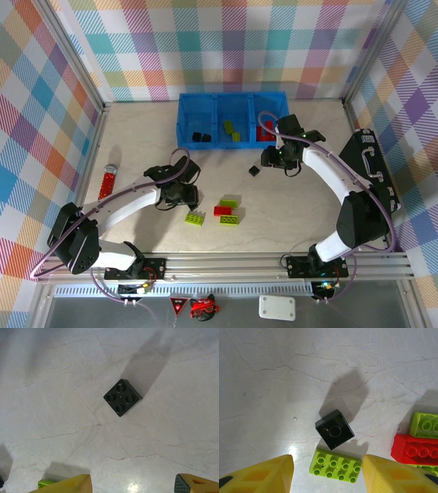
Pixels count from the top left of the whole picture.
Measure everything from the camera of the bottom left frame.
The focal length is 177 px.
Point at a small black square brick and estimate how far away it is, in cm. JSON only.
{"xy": [122, 397], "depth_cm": 20.1}
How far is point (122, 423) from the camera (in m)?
0.225
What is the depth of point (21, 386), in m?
0.262
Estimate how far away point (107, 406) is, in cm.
22.8
